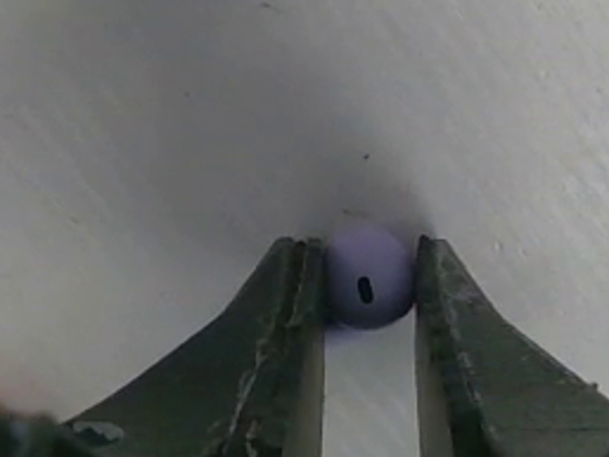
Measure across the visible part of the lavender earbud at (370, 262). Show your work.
Real size ≈ 1.7 cm
Edge pixels: (370, 223), (370, 327)
Size in the image = 327 - 223 = 104 px
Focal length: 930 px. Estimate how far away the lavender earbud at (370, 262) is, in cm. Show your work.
Depth = focal length · real size / size in the image = 930 · 1.7 / 104 = 15.2 cm
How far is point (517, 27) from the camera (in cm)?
13.7
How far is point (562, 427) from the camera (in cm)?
7.5
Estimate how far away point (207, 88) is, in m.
0.14
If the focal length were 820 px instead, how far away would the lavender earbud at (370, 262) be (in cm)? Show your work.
Depth = focal length · real size / size in the image = 820 · 1.7 / 104 = 13.4 cm
